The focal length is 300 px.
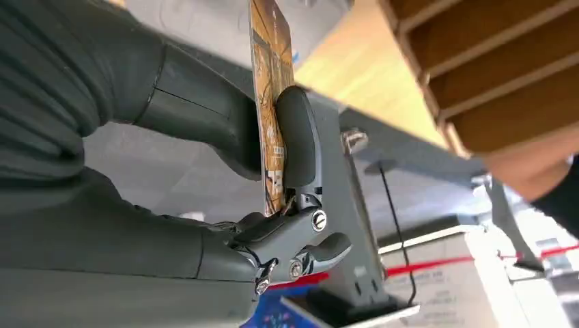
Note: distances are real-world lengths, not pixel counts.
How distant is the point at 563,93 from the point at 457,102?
0.055m

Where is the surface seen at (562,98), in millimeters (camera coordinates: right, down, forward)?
(146, -37, 158)

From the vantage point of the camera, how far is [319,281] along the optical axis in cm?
125.0

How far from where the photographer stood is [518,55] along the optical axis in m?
0.148

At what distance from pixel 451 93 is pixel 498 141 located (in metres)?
0.042

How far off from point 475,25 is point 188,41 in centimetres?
16.5

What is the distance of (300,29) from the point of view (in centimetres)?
20.4

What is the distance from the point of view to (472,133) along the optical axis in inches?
6.99

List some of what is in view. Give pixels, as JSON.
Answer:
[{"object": "card", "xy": [270, 102]}]

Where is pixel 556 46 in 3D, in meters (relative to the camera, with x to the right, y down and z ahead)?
(0.126, -0.056, 0.138)

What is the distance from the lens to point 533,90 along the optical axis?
0.539ft

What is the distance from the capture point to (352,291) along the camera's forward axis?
1.122 m

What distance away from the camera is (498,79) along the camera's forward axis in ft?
0.499

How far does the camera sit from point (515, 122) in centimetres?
16.8

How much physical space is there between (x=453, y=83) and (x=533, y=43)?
3.8 centimetres
